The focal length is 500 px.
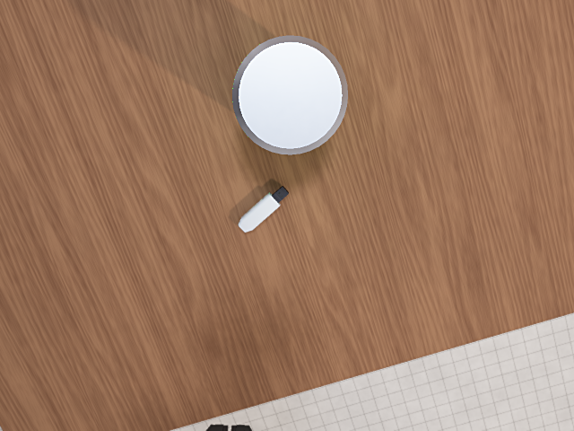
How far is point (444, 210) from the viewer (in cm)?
42.3

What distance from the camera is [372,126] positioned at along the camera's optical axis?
1.328 ft

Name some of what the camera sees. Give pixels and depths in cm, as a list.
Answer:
- plug [262, 209]: 40.8 cm
- can [290, 94]: 27.8 cm

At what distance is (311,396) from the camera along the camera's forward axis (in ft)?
4.693

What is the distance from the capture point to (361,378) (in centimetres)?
142.1

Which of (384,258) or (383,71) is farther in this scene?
(384,258)

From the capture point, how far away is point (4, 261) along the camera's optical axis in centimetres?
42.2

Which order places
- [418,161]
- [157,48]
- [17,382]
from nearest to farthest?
[157,48] → [418,161] → [17,382]

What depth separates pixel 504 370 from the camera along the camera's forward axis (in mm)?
1427

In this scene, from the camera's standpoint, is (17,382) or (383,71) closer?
(383,71)

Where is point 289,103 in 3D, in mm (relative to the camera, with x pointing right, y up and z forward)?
(1, 63, 279)

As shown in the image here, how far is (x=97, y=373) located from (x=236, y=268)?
16.4 cm

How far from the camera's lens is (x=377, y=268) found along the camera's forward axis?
0.434 meters

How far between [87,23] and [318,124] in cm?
22.0

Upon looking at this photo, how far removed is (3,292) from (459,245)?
40.1 centimetres

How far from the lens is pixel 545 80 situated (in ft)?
1.314

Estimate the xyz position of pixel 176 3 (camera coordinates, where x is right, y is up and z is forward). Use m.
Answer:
(-0.085, 0.163, 0.378)

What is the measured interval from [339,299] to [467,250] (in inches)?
4.64
